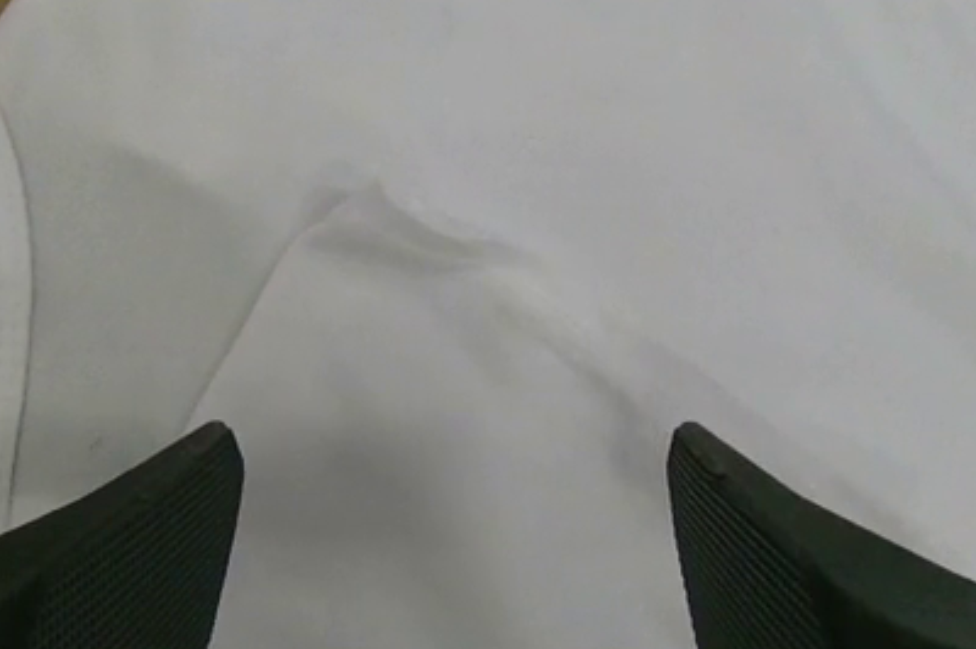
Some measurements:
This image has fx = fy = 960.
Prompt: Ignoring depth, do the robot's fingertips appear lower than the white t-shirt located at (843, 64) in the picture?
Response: Yes.

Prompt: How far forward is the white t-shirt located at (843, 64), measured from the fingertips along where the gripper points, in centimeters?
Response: About 12.3 cm.

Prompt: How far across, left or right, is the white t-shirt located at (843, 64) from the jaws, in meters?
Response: Probably 0.096 m right.

